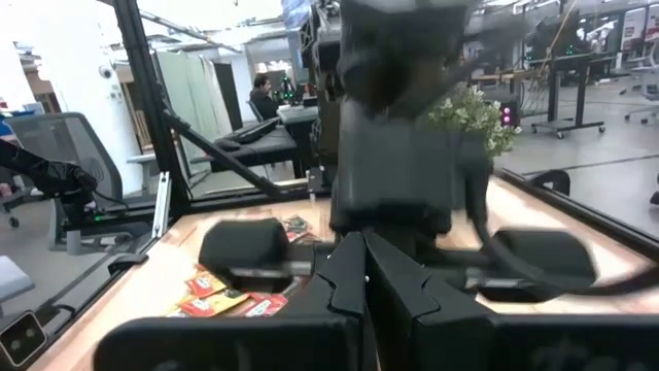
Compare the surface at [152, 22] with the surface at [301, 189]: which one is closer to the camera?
The surface at [301, 189].
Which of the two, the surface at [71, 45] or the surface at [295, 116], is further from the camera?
The surface at [71, 45].
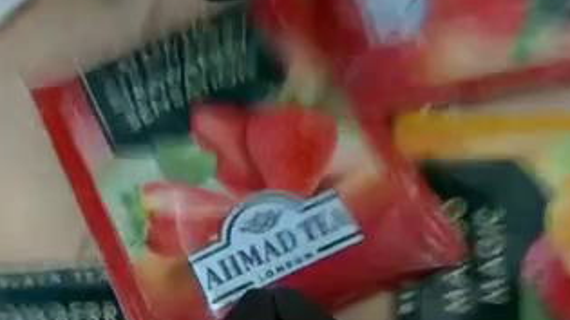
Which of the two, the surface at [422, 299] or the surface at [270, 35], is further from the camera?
The surface at [270, 35].
